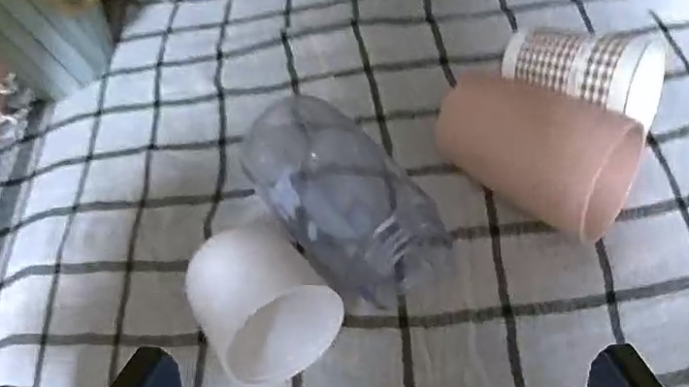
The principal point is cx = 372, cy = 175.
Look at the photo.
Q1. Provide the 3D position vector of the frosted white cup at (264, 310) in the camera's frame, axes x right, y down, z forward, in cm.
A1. (-5.4, 5.4, 26.6)

